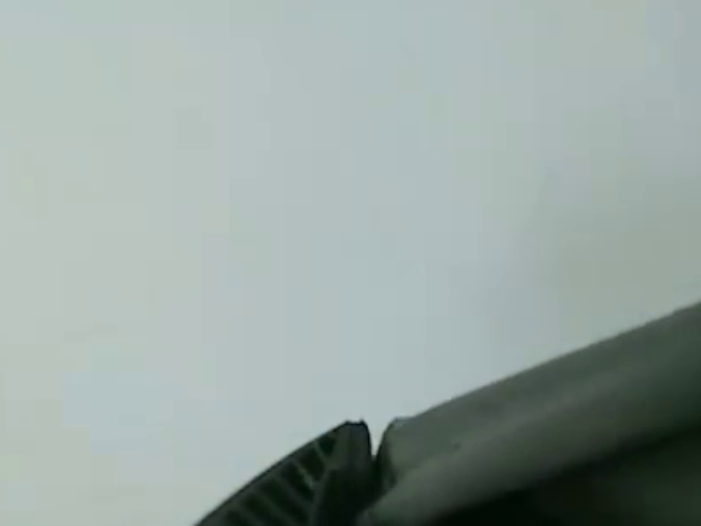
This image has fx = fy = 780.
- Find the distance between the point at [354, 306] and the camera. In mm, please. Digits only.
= 514
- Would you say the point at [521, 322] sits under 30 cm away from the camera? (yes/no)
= No.
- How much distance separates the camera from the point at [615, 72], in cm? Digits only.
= 45.5
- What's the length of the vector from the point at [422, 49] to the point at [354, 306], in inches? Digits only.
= 6.6
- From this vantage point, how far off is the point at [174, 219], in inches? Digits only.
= 18.6
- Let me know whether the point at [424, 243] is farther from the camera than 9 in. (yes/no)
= Yes.
